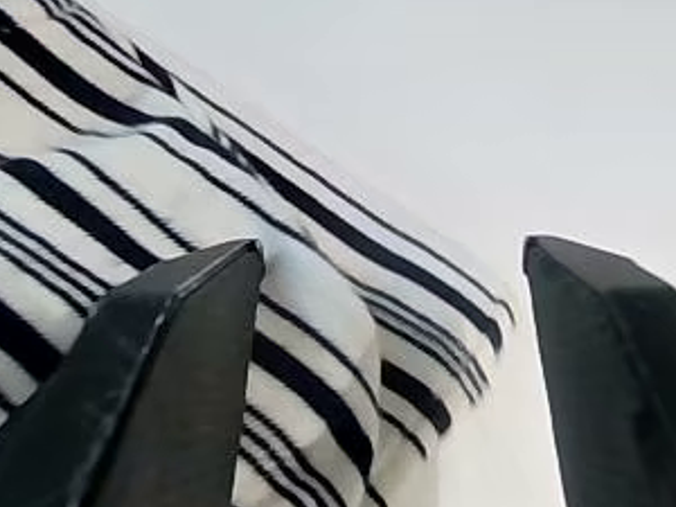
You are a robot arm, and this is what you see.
Tell me how far into the scene point (233, 179) sits, measured from the camera. I need it in cm.
The depth is 13.0 centimeters.

Tell me how far into the scene point (57, 224) sits, measured from the camera. I need it in cm.
The depth is 11.0 centimeters.

Tell me how far into the scene point (276, 454) sits, measured from the camera. I need it in cm.
The depth is 10.5 centimeters.

Tell me how far into the scene point (7, 433) sits, measured from the camera. I need it in cm.
The depth is 6.5 centimeters.

Tell me how far into the scene point (305, 476) sits, measured from the camera. I need it in cm.
The depth is 10.6 centimeters.

Tell me how far into the scene point (107, 339) sits, measured from the camera. I need it in cm.
The depth is 7.2 centimeters.

